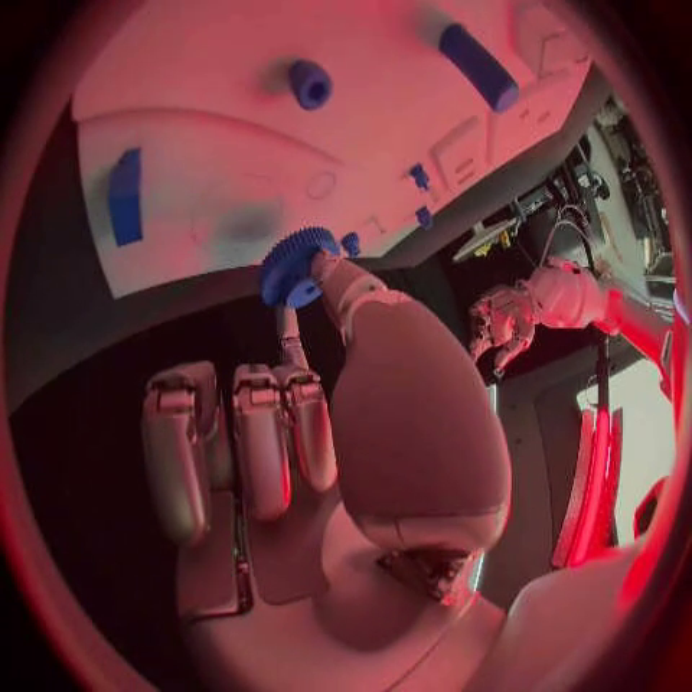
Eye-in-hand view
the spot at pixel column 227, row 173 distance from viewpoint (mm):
80
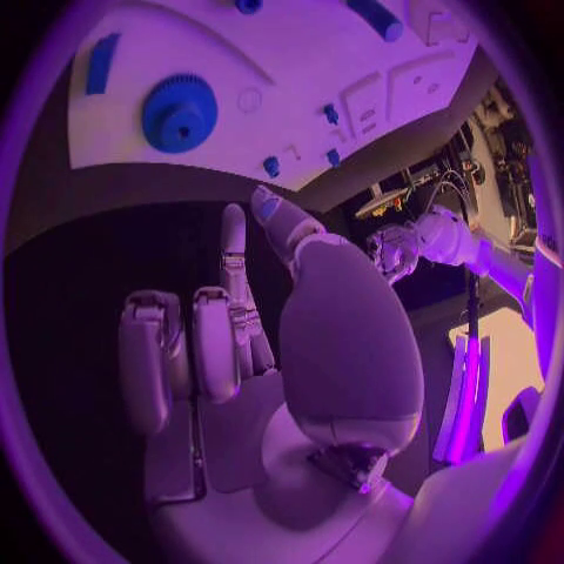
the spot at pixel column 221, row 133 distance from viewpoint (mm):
133
